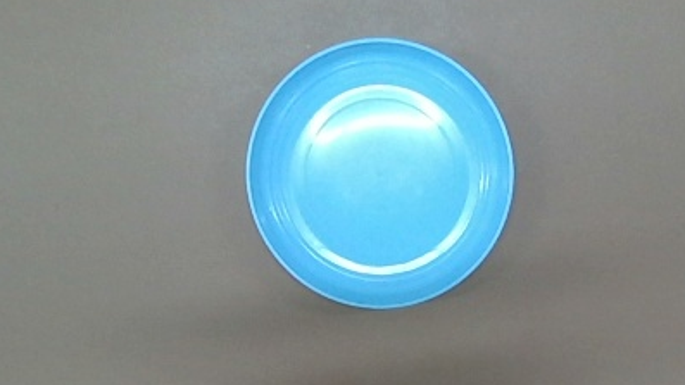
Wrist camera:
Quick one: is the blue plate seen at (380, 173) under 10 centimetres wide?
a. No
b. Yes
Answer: a
